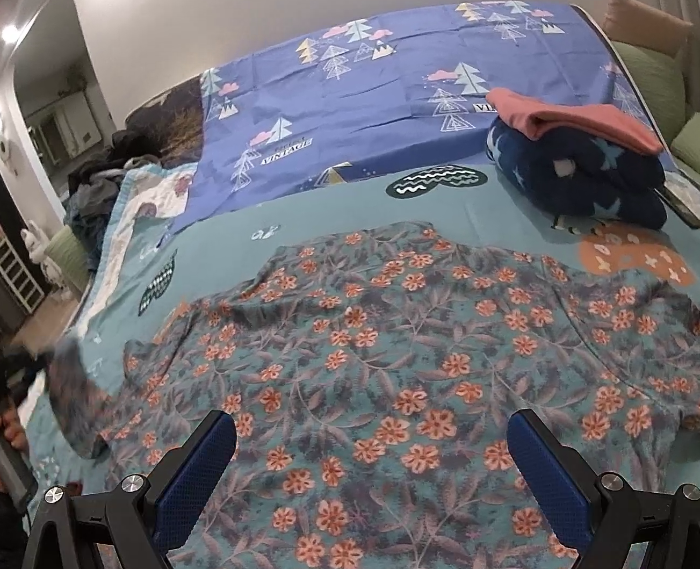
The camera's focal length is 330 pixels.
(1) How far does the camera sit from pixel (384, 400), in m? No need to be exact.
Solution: Depth: 0.20 metres.
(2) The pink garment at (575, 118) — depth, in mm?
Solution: I'd estimate 255 millimetres.
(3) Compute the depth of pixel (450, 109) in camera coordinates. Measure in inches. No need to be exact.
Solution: 29 inches from the camera.
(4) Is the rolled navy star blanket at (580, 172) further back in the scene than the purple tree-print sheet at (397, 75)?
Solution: no
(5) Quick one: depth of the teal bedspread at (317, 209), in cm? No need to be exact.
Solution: It's roughly 47 centimetres from the lens.
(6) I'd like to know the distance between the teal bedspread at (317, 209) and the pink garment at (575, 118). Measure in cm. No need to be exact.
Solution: Around 36 centimetres.
